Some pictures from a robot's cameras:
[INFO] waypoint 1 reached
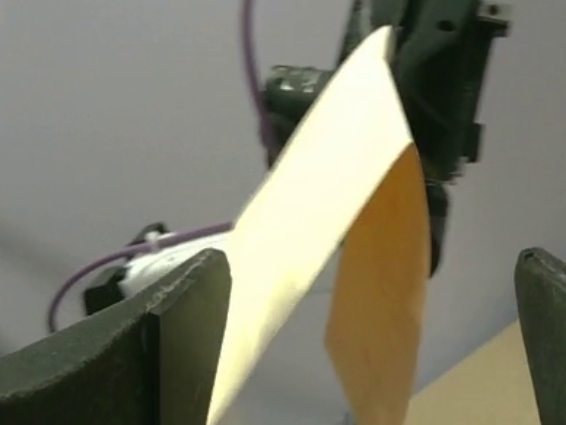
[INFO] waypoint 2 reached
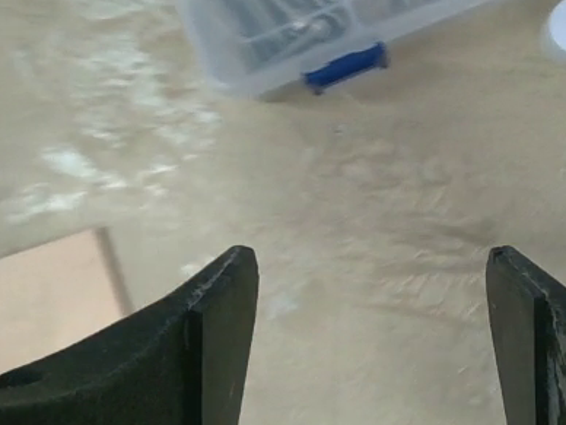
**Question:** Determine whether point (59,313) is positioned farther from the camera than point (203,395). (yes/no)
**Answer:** yes

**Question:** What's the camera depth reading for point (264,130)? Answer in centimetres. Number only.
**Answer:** 23.6

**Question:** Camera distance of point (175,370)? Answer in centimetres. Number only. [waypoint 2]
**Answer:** 9.5

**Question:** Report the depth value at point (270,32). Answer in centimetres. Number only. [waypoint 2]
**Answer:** 19.5

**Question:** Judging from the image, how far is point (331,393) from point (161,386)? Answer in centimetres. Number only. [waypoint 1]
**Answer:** 87.8

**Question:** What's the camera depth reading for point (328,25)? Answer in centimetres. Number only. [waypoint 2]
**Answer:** 18.9

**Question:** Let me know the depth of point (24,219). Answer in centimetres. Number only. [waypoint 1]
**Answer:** 88.6

